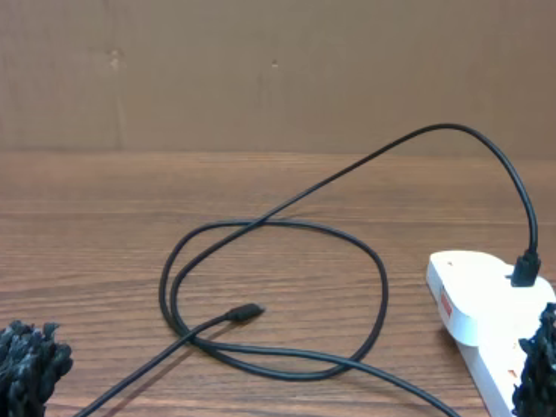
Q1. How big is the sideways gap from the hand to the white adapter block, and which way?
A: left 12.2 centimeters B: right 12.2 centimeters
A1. B

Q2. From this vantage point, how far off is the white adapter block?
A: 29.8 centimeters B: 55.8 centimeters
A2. A

